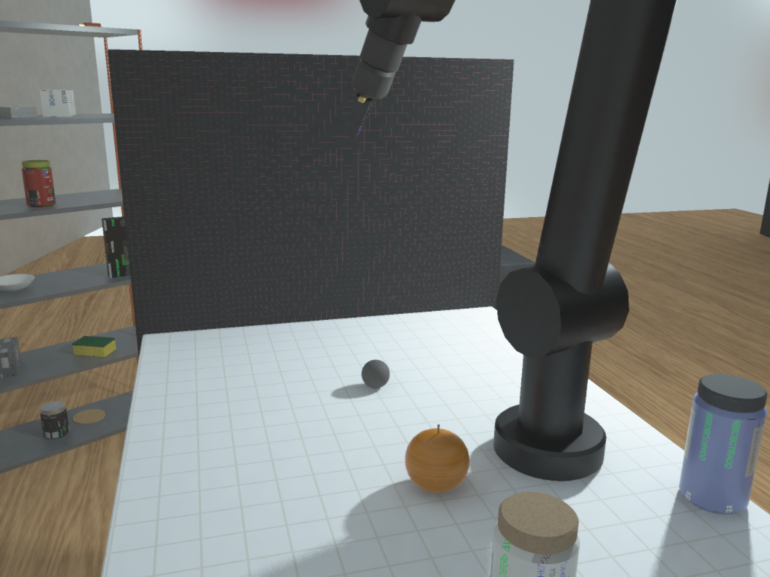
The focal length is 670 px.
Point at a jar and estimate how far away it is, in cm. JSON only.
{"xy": [535, 537], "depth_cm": 48.4}
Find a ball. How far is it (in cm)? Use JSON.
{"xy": [375, 373], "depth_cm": 91.1}
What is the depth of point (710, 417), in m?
0.65
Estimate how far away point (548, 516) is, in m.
0.51
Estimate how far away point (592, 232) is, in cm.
64.9
